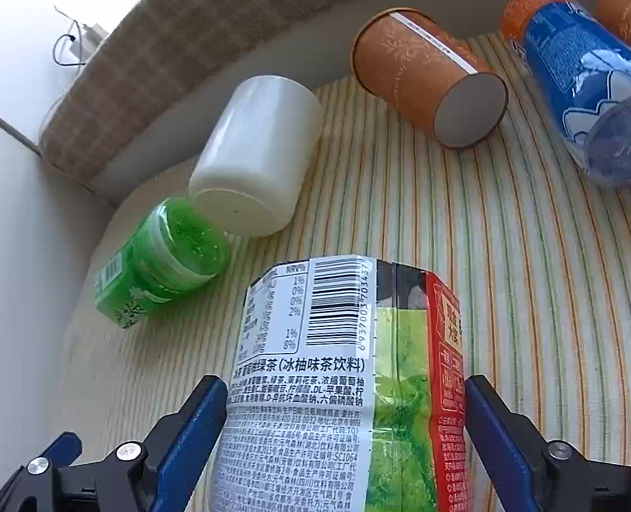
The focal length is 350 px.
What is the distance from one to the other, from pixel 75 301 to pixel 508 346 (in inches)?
24.10

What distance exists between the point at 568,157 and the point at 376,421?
170mm

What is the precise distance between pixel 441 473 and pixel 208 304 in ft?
0.684

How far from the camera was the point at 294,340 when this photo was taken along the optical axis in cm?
9.0

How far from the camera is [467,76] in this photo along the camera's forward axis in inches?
5.70

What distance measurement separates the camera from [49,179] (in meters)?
0.483

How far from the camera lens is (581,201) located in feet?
0.441

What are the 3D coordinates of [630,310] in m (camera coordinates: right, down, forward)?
(0.130, 0.019, 0.100)

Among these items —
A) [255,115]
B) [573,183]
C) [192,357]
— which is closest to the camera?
[573,183]

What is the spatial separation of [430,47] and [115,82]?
39.1cm

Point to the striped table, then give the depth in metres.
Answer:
(606,362), 0.098 metres

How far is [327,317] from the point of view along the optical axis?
9.0 cm

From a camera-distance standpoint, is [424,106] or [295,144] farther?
[295,144]

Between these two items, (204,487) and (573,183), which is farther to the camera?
(204,487)

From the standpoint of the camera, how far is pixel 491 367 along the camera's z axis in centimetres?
12.6

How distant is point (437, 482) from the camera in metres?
0.070

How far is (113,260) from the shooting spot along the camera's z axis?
0.251 m

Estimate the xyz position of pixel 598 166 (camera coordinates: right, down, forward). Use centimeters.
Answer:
(12.3, -4.4, 11.4)
